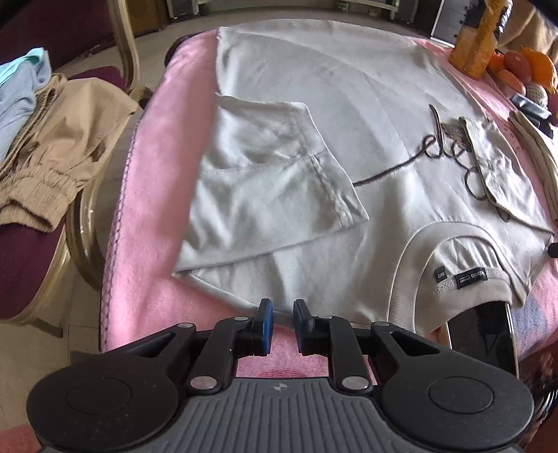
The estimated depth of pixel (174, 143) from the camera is 9 in.
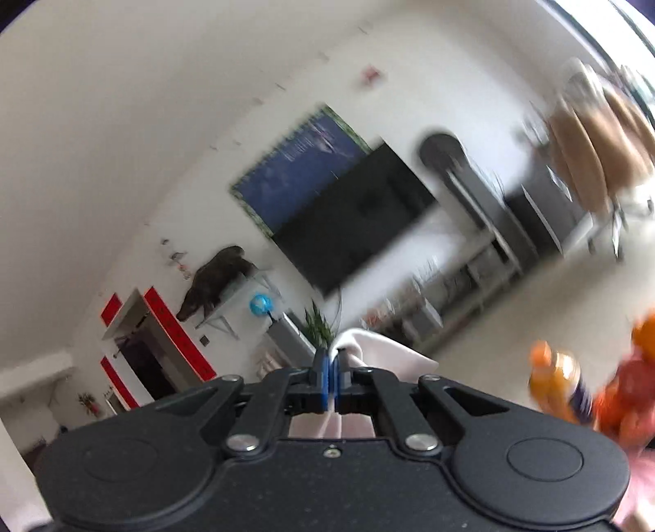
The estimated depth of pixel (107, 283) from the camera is 110 in.
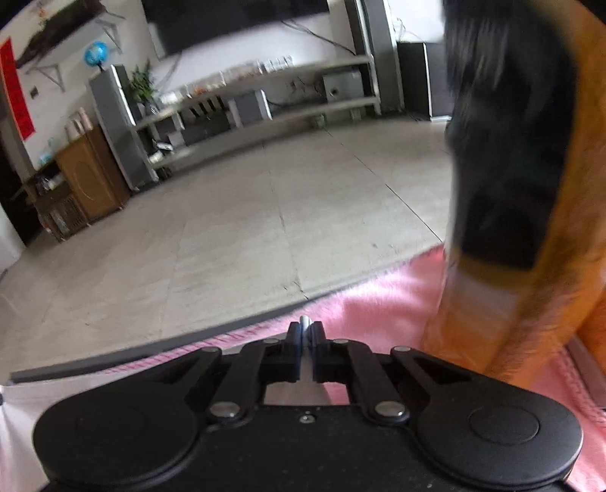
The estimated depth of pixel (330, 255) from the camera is 33 in.
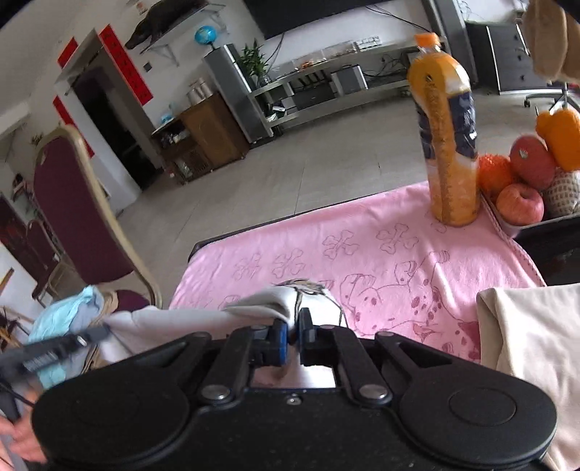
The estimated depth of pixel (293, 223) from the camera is 23 in.
